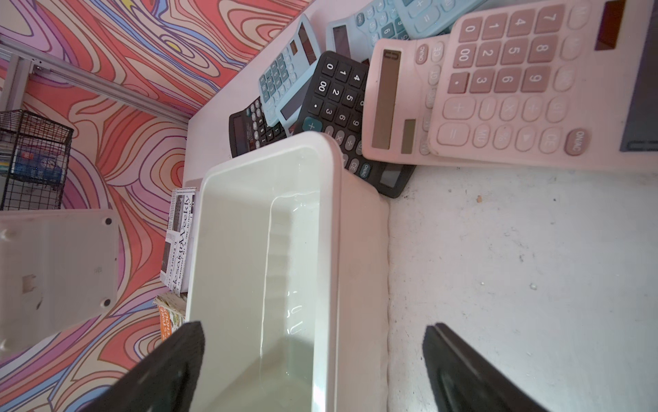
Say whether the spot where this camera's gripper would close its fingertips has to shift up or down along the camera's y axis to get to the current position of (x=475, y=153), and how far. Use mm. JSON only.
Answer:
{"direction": "up", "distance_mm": 91}

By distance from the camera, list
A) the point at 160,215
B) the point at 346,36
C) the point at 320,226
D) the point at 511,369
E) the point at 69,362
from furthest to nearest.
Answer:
1. the point at 160,215
2. the point at 69,362
3. the point at 346,36
4. the point at 511,369
5. the point at 320,226

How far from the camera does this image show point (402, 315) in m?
0.254

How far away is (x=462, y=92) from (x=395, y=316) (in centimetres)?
21.9

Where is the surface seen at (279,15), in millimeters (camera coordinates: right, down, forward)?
(-81, -378, 493)

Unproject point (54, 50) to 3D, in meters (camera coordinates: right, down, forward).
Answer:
(-0.652, -0.357, 0.568)

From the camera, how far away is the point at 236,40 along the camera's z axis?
1.806ft

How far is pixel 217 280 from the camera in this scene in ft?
1.004

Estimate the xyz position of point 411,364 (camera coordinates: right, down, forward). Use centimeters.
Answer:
(9.8, 15.5, 24.1)

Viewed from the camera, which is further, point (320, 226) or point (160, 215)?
point (160, 215)

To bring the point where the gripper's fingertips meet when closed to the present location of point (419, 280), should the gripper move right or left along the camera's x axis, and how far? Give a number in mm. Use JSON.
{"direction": "right", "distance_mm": 108}

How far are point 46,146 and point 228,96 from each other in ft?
1.296

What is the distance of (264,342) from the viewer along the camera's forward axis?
1.141 ft

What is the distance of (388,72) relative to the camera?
245 mm

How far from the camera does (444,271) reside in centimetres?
23.2

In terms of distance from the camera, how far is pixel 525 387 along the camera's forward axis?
0.184m

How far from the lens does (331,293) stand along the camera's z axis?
15.3 centimetres

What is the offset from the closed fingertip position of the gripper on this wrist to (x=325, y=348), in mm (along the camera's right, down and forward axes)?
(4, 35, 53)

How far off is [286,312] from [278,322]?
0.059 ft

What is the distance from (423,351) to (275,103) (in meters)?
0.415

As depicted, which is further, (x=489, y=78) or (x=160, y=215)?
(x=160, y=215)

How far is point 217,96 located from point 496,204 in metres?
0.712

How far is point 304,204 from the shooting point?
1.218 ft

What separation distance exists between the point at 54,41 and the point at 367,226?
2.758 feet

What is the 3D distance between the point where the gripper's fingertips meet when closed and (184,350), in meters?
0.051

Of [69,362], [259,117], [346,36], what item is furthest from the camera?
[69,362]

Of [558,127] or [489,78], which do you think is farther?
[489,78]
